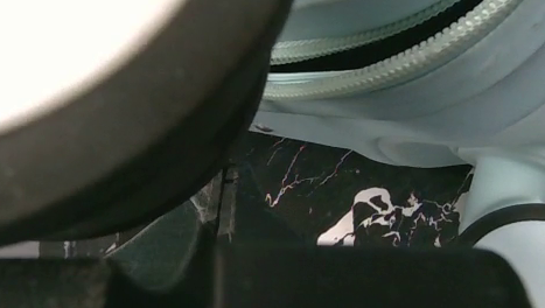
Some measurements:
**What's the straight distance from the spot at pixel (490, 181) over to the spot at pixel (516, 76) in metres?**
Looks like 0.063 meters.

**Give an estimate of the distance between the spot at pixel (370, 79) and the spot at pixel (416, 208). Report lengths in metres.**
0.135 meters

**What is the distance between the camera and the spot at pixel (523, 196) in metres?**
Somewhere near 0.165 meters.

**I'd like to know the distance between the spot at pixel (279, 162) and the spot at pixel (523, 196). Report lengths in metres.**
I'd say 0.156 meters.

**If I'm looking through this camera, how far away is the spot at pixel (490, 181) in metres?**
About 0.171 meters.

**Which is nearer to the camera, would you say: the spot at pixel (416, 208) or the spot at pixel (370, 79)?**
The spot at pixel (370, 79), I think.

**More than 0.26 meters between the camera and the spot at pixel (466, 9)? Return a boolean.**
false

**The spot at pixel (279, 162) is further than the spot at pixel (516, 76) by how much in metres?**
Roughly 0.186 meters.

